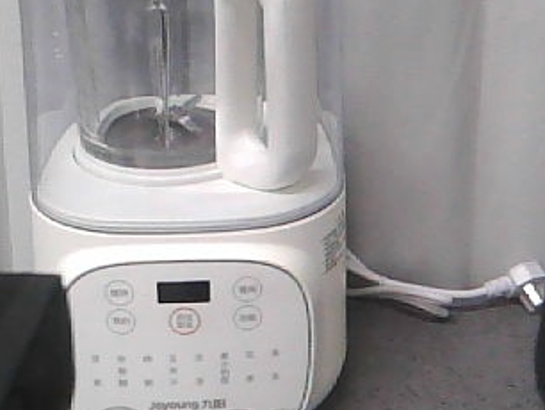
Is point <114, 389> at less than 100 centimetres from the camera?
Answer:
yes
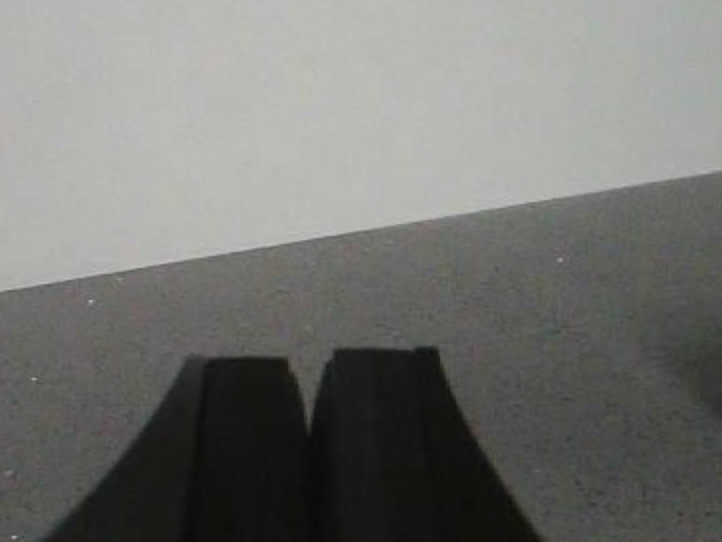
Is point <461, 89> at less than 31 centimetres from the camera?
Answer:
no
